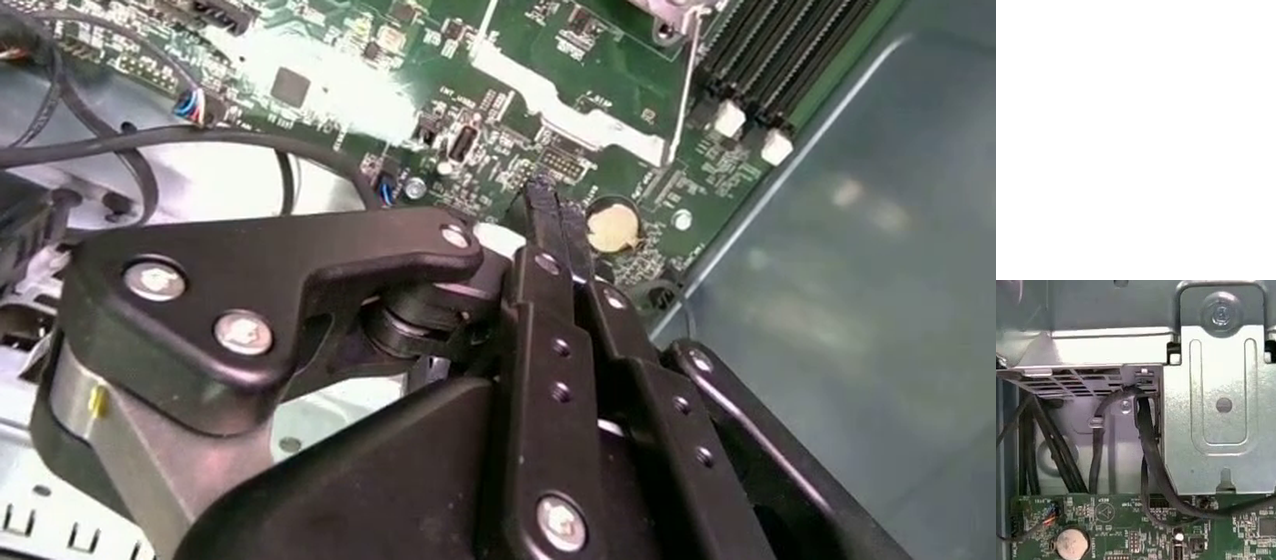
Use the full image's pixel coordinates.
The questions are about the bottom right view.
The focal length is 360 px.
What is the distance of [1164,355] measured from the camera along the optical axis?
0.496 feet

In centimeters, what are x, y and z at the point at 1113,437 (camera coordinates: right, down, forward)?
(-1.5, 1.2, 24.2)

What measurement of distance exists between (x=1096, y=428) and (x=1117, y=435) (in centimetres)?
1.5

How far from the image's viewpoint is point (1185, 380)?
148 mm

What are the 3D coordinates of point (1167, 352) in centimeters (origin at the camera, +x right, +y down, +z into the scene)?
(1.3, -2.8, 15.3)

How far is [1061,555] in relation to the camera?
8.54 inches

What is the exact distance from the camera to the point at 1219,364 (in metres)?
0.148

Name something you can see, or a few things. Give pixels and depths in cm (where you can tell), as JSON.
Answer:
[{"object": "black cables", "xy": [1149, 459]}, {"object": "metal drive cage", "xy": [1218, 368], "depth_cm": 14.8}, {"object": "motherboard", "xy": [1272, 550], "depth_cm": 22.0}]

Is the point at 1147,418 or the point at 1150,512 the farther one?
the point at 1150,512

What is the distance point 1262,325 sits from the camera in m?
0.149

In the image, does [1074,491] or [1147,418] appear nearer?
[1147,418]

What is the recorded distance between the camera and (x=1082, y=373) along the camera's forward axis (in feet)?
0.548

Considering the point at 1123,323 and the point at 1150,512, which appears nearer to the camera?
the point at 1123,323

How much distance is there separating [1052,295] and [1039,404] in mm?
94

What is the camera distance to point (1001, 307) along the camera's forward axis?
9.8 centimetres

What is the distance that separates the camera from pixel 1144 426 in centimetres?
16.1

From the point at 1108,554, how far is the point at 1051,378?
0.117 metres
